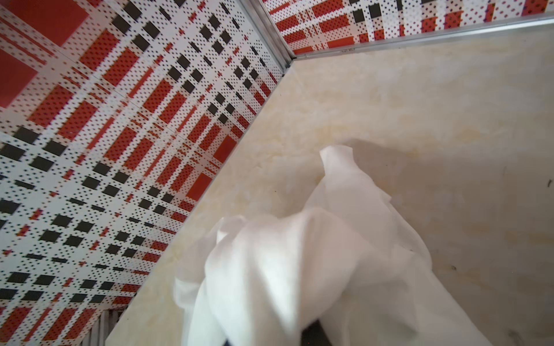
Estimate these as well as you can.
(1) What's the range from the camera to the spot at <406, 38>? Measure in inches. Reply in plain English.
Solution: The spot at <406, 38> sits 13.5 inches from the camera.
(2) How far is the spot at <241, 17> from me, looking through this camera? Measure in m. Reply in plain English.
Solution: The depth of the spot at <241, 17> is 0.470 metres.
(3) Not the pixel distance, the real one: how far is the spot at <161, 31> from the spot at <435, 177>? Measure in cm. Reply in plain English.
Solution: Between the spot at <161, 31> and the spot at <435, 177>, the distance is 50.6 centimetres.
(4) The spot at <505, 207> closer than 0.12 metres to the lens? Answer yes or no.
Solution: No.
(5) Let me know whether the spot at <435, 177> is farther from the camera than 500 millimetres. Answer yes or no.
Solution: No.
